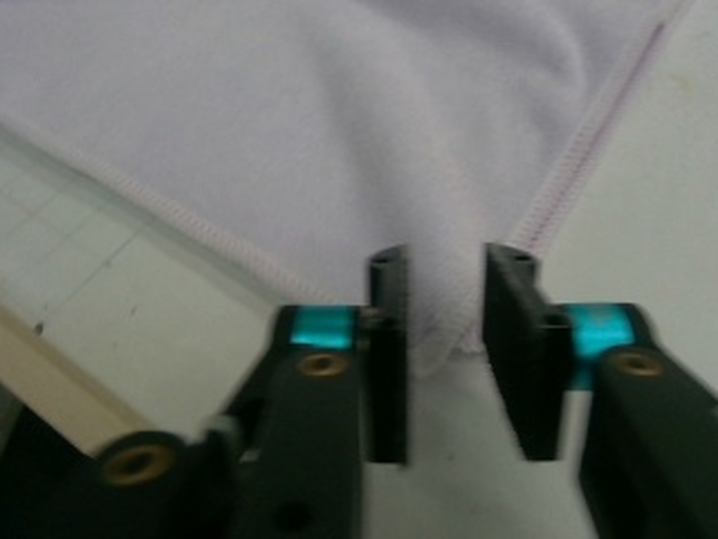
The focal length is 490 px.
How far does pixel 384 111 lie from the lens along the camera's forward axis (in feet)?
0.576

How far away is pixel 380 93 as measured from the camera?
180 millimetres

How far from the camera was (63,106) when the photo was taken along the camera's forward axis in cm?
20.3

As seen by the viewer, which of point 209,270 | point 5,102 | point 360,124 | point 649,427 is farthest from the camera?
point 5,102

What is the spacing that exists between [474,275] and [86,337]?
11.1 cm

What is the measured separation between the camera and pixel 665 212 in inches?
5.58

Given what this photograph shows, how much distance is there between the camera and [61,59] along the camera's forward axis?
220 millimetres

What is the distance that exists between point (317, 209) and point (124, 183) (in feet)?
0.234

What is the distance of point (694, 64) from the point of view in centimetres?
17.5

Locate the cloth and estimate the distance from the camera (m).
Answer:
(443, 326), 0.118 m

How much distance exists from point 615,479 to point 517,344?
2.6cm

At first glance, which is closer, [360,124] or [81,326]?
[81,326]

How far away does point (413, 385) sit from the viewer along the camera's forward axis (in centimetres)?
12.1

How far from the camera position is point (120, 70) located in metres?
0.211

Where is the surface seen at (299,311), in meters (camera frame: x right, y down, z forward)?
(-0.010, 0.007, 0.082)

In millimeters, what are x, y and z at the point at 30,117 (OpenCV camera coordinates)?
(-130, -60, 203)

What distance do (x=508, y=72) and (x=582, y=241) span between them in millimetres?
81

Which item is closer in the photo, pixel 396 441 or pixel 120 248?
pixel 396 441
